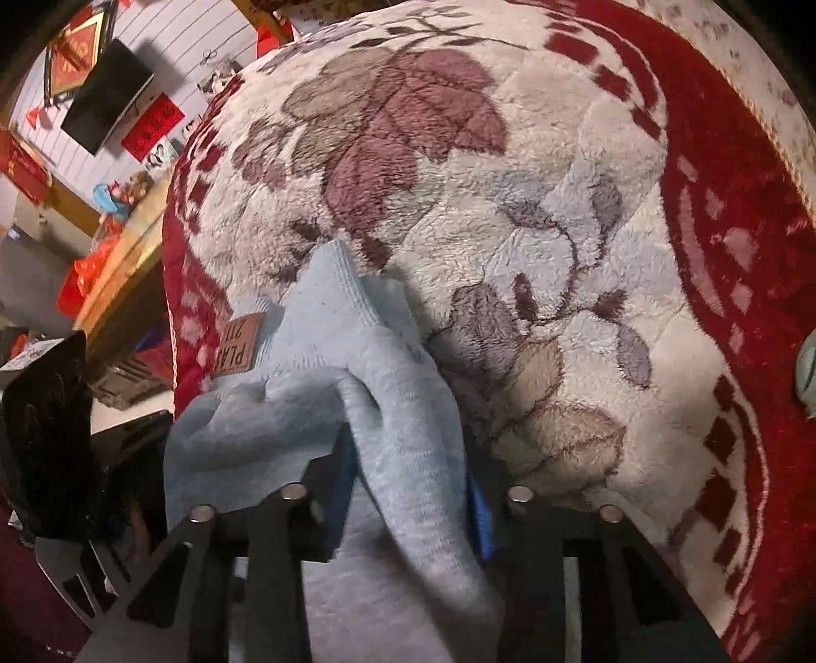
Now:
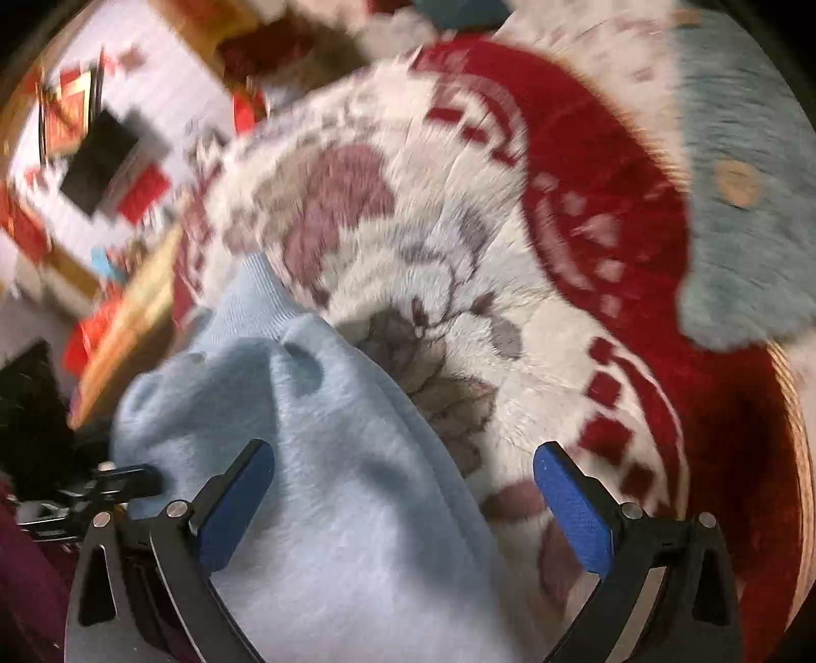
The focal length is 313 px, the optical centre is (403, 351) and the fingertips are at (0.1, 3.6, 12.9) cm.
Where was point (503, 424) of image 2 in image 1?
[629, 480]
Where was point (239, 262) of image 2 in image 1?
[254, 193]
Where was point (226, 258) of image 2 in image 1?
[236, 186]
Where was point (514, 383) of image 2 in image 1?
[642, 423]
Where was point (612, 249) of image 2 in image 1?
[746, 273]
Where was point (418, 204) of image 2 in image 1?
[542, 147]
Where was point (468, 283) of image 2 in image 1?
[594, 271]
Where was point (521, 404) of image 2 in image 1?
[648, 453]
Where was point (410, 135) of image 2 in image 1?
[528, 57]
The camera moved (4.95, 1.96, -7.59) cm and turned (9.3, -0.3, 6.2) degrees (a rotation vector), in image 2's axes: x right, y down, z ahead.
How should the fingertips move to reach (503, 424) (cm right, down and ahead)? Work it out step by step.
Same point in image 1: (629, 480)
Lens distortion: too large to triangulate
Depth by eye ≈ 17.0 cm
Right of the camera ≈ 5.8 cm
Down from the camera ≈ 4.2 cm
From the fingertips = (right, down, depth) - fingertips = (5.8, 4.2, 17.0) - (0.1, 3.6, 12.9) = (5.7, 0.6, 4.1) cm
Between the fingers? no
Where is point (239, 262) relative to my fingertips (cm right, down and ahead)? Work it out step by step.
Same point in image 1: (254, 193)
Lens distortion: too large to triangulate
Depth by eye ≈ 25.8 cm
Right of the camera ≈ -15.4 cm
Down from the camera ≈ -8.4 cm
From the fingertips = (right, down, depth) - fingertips = (-15.4, -8.4, 25.8) - (0.1, 3.6, 12.9) = (-15.5, -12.0, 12.9) cm
Between the fingers? no
